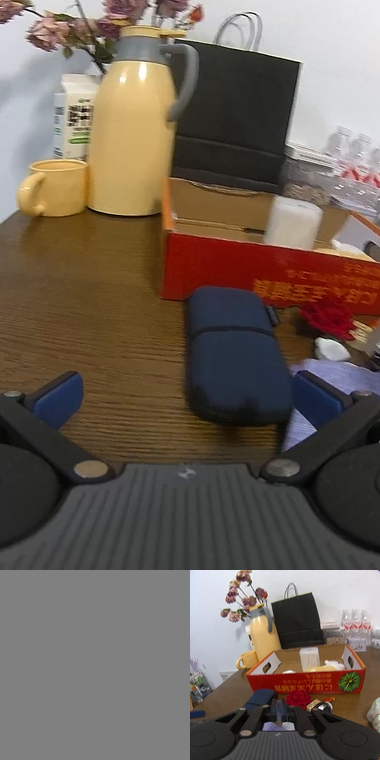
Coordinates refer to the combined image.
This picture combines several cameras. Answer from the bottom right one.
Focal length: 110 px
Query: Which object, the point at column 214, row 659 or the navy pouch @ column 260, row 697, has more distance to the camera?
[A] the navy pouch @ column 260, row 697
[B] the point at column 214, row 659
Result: B
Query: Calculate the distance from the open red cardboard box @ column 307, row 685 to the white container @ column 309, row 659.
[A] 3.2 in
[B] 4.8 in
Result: B
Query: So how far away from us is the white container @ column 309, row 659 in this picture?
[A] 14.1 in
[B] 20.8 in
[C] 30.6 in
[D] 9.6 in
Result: A
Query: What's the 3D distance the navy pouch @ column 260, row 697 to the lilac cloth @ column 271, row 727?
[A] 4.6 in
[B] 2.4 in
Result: A
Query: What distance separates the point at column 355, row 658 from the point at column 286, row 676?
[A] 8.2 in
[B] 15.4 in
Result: A
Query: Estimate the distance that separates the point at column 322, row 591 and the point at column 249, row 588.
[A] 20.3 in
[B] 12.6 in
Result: A
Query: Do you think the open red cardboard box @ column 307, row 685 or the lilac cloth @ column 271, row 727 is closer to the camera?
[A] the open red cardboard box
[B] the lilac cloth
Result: B
